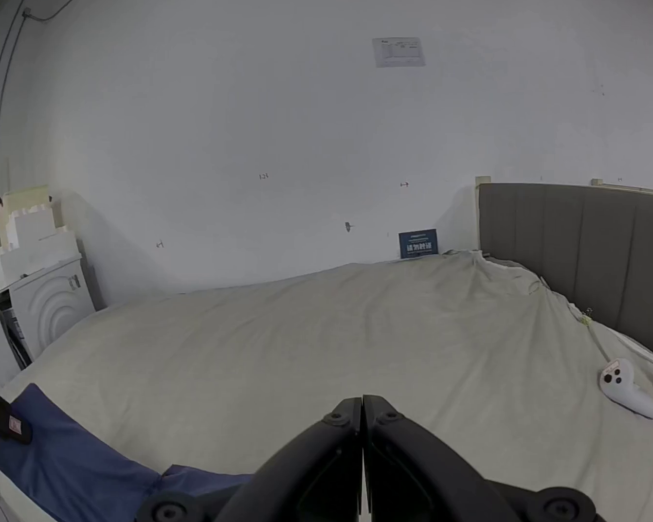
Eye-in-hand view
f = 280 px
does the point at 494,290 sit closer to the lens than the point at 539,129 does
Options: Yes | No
Yes
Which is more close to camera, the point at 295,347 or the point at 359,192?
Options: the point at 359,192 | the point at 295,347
the point at 295,347
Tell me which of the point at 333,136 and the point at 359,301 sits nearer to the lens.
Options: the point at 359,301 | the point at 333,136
the point at 359,301
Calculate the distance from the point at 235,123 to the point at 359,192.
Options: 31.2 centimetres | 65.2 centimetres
65.2 centimetres
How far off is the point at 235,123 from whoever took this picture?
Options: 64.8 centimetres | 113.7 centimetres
113.7 centimetres
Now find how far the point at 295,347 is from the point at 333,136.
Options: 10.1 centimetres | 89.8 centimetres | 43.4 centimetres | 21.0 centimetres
89.8 centimetres
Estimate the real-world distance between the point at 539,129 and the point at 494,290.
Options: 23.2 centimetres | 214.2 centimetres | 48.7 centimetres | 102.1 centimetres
102.1 centimetres
